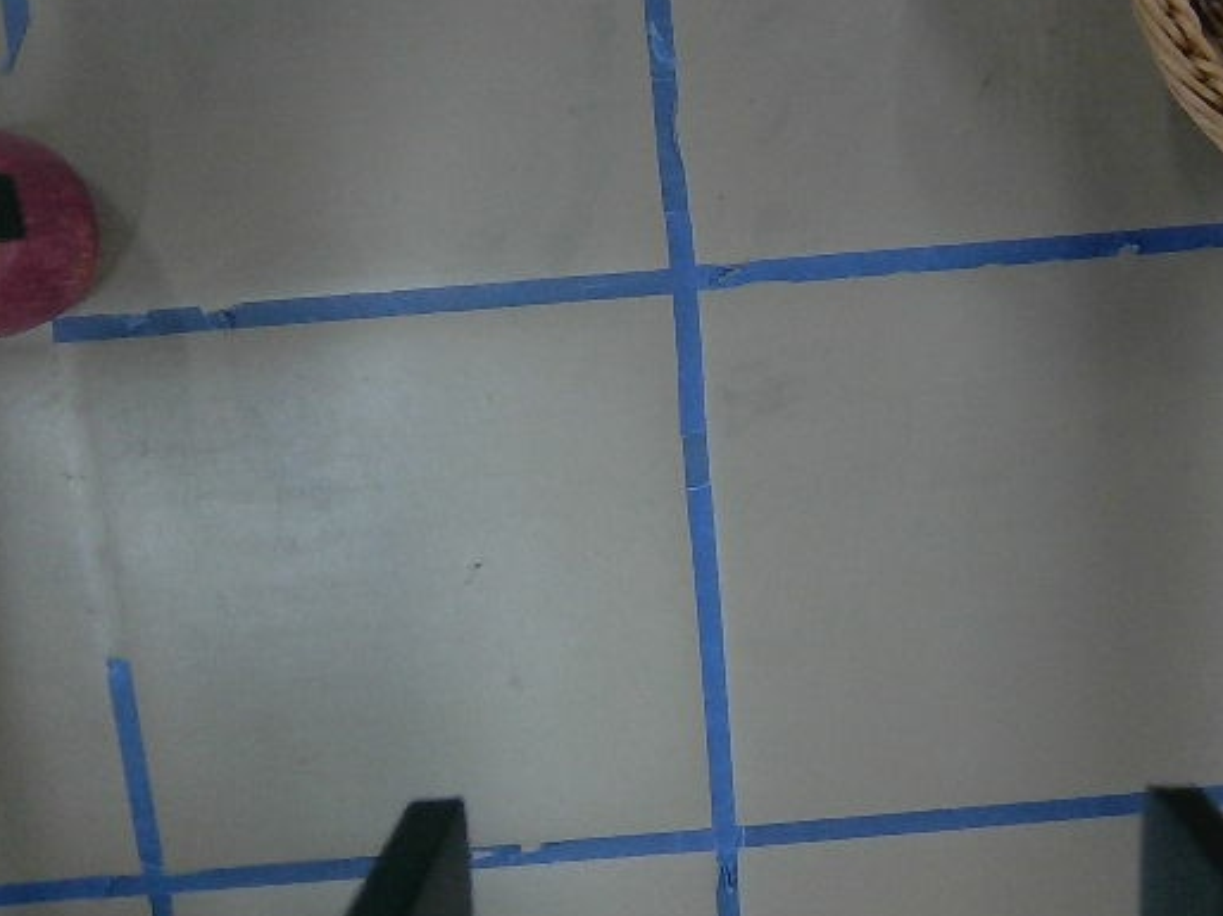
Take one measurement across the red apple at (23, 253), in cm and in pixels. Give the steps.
Real size ≈ 6.9 cm
Edges: (23, 139), (23, 329)
Size in pixels = 329 − 139 = 190 px
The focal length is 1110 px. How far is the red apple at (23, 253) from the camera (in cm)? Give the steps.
Depth = focal length × real size / size in pixels = 1110 × 6.9 / 190 = 40.3 cm
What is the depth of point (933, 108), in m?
0.43
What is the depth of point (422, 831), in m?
0.14
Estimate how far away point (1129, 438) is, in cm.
45.1
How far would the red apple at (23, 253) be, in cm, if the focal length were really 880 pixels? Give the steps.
Depth = focal length × real size / size in pixels = 880 × 6.9 / 190 = 32.0 cm
